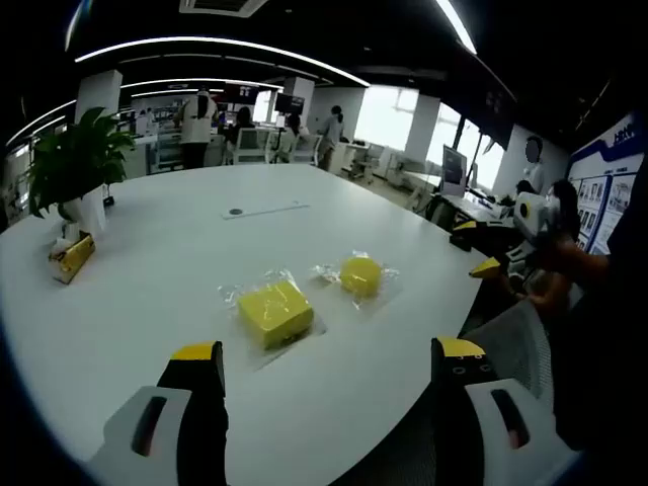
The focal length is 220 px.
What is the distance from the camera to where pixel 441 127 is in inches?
149.85

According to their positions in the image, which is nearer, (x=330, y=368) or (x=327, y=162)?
(x=330, y=368)

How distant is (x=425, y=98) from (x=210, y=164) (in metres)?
4.773

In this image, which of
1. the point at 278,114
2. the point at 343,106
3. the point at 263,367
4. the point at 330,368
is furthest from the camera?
the point at 343,106

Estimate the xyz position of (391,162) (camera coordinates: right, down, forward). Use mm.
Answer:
(1513, -1958, 4757)

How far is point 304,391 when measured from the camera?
21.2 centimetres

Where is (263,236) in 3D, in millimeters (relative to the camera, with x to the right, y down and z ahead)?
(-152, -18, 488)

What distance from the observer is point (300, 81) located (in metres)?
5.163

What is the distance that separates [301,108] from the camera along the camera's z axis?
328.7 cm

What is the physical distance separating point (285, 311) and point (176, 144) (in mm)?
3174

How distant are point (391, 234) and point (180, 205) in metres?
0.661

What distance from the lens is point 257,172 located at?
951 mm

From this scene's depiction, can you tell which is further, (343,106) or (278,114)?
(343,106)

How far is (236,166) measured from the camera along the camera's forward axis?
1.002 metres

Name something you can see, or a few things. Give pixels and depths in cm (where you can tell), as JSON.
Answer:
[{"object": "potted plant", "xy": [76, 162]}, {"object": "white table", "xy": [142, 294]}, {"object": "small yellow box", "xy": [73, 256]}, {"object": "square block", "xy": [274, 312], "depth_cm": 26.3}, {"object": "thin strip", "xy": [266, 211], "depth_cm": 60.8}, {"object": "round block", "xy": [360, 275], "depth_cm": 38.1}]

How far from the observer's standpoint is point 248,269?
0.380 metres

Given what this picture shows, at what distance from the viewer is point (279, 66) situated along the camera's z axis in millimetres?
4160

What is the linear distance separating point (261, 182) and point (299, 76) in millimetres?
6454
